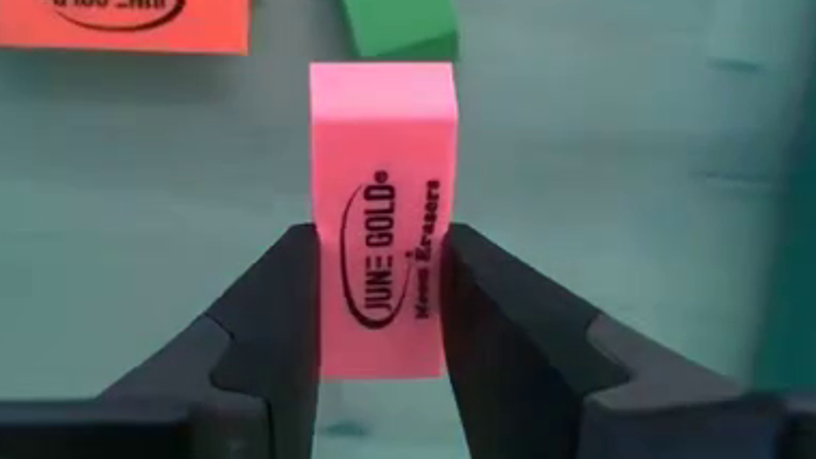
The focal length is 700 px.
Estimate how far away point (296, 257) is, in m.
0.091
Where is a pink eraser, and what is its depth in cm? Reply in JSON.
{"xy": [382, 102], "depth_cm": 9.5}
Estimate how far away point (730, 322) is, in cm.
15.4
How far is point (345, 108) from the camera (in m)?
0.094
